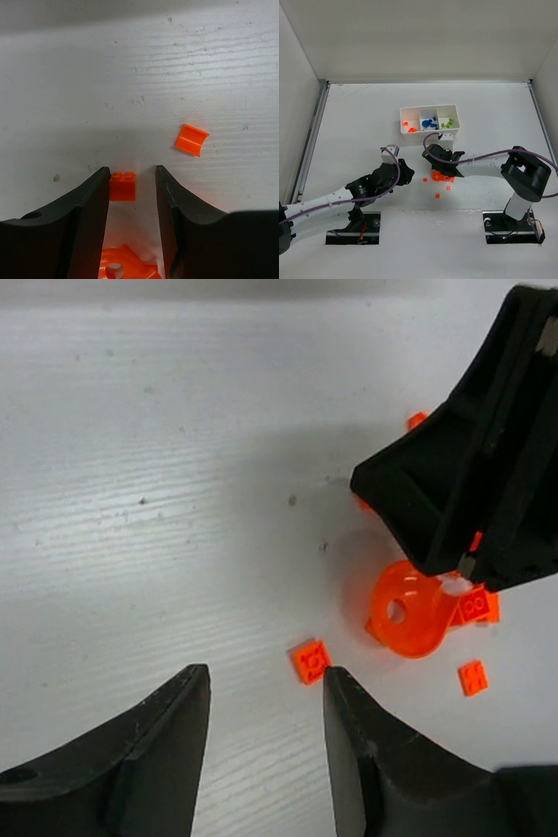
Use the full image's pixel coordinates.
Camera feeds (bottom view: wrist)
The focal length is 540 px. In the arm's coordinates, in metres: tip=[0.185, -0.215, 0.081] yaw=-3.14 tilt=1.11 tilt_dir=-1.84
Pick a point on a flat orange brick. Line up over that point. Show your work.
Flat orange brick: pixel (310, 660)
Spot straight below the gripper: (187, 685)
Gap right in the picture ≈ 0.056 m
Gap up in the picture ≈ 0.011 m
Picture right, in the arm's axes = (cos(yaw), sin(yaw)) = (cos(-3.14), sin(-3.14)) = (-1.000, -0.002)
Picture up, in the arm's axes = (-sin(yaw), cos(yaw)) = (0.002, -1.000)
Move = gap right × picture right + gap up × picture up = 0.056 × (-1.000, -0.002) + 0.011 × (0.002, -1.000) = (-0.056, -0.011) m
Target = tip + move = (0.185, -0.215) + (-0.056, -0.011) = (0.129, -0.226) m
Distance to move = √((-0.056)² + (-0.011)²) = 0.057 m
Lined up already (within 0.02 m)? 0.057 ≥ 0.02, so no
